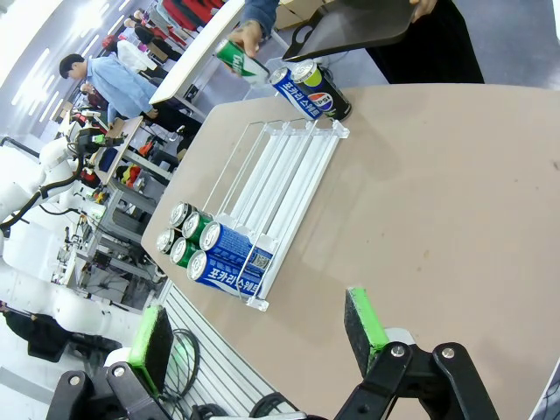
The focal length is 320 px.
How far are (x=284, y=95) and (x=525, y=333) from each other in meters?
0.616

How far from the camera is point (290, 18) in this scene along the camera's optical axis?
291.1 cm

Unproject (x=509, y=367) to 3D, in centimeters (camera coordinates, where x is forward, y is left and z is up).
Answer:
(26.8, -25.9, -16.8)

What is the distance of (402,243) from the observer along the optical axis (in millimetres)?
435

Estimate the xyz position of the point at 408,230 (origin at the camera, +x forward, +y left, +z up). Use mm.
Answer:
(436, -182, -16)

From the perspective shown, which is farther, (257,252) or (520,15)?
(520,15)

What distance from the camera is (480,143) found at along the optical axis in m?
0.403

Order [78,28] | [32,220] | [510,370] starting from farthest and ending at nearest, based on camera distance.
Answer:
[78,28] > [32,220] > [510,370]

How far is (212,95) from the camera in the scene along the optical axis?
3.896 metres

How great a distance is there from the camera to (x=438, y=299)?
1.198ft

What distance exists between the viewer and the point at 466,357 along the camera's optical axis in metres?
0.087

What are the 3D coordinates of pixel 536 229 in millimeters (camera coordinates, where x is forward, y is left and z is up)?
(306, -318, -12)

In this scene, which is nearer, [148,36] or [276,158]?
[276,158]

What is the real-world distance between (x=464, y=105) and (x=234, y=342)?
591mm

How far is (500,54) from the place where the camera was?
1321 millimetres

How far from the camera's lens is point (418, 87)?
527 mm

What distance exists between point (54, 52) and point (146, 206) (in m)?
3.413

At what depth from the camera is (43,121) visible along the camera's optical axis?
375.4 centimetres

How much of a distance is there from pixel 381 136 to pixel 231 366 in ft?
2.105

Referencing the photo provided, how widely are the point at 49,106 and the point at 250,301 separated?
5.094m

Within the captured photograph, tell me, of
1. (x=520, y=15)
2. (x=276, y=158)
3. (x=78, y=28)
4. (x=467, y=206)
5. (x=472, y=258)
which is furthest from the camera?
(x=78, y=28)

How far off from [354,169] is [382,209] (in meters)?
0.107

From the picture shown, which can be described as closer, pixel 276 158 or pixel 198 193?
pixel 276 158
